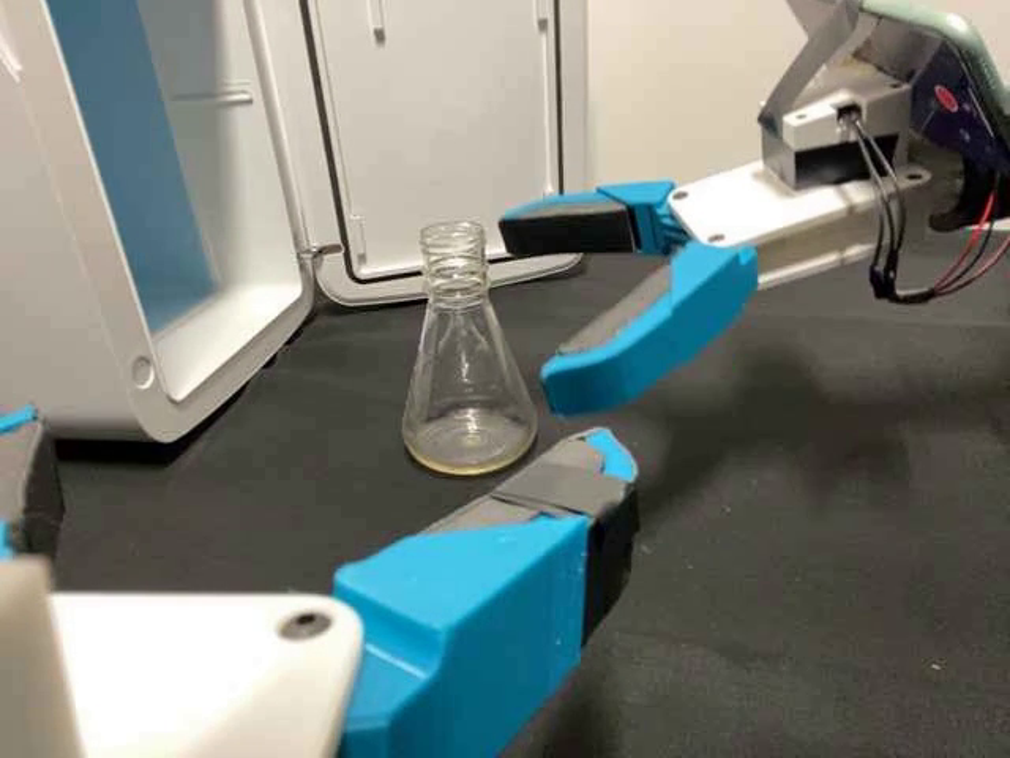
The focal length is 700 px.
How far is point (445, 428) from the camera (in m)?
0.384
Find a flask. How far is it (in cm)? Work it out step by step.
Pixel: (464, 381)
Endpoints: (469, 221), (469, 476)
Span in the image = 476 - 221 = 255 px
Actual span ~ 13.7 cm
Distance = focal length * actual span / span in the image = 700 * 13.7 / 255 = 37.6 cm
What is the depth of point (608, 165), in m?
0.864
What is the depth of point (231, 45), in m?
0.542
